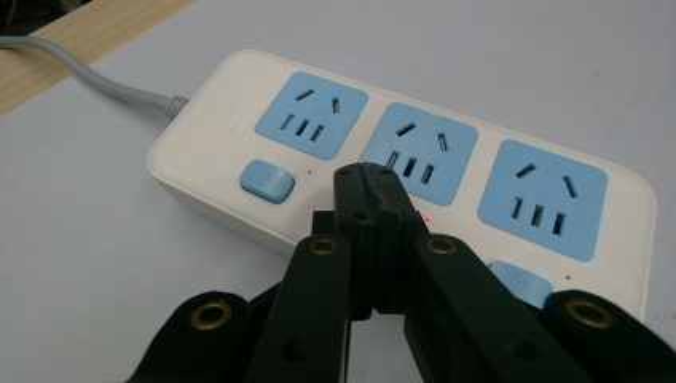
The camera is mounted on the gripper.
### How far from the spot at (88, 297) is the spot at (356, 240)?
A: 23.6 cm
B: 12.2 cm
B: 12.2 cm

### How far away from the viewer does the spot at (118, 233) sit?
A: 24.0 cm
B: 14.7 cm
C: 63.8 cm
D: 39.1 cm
B: 14.7 cm

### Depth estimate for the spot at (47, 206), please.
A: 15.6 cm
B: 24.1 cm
A: 15.6 cm

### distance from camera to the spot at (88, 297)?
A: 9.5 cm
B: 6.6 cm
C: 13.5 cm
C: 13.5 cm

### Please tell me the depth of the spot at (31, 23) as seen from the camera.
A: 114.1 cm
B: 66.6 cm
A: 114.1 cm

